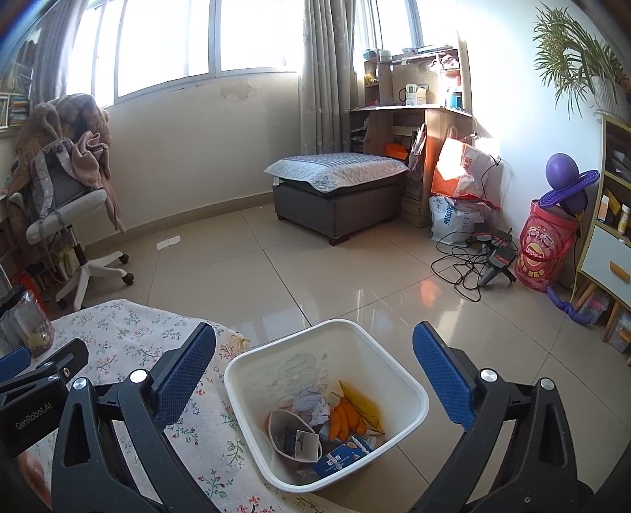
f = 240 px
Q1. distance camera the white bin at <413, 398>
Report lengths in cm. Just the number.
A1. 26.5

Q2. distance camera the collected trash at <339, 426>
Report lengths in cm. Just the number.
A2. 35.3

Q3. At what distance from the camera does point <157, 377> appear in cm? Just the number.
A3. 6.6

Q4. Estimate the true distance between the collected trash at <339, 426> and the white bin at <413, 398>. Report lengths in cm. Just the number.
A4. 16.6

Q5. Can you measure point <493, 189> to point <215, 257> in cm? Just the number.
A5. 150.5

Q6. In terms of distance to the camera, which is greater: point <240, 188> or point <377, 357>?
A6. point <240, 188>

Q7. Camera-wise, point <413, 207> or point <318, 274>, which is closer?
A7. point <318, 274>

